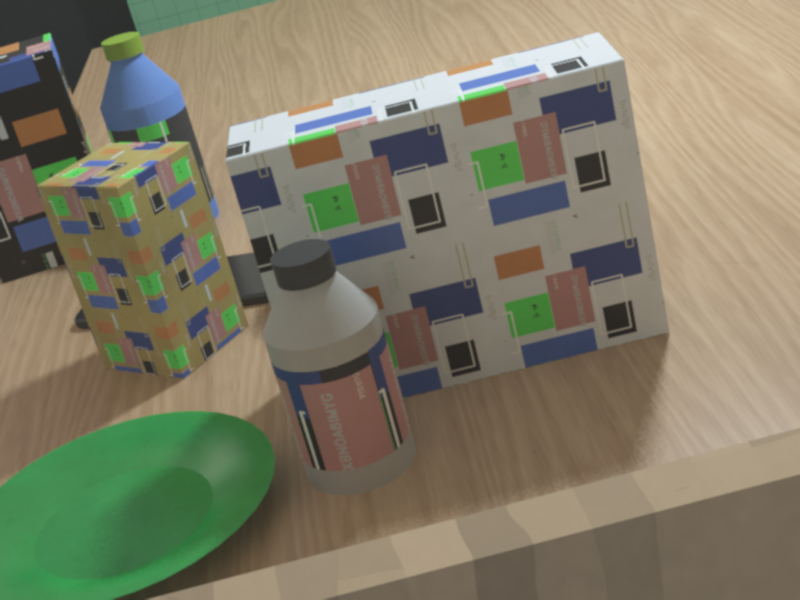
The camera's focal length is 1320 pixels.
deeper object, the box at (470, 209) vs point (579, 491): box at (470, 209)
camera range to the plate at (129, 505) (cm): 70.3
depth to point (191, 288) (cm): 82.9
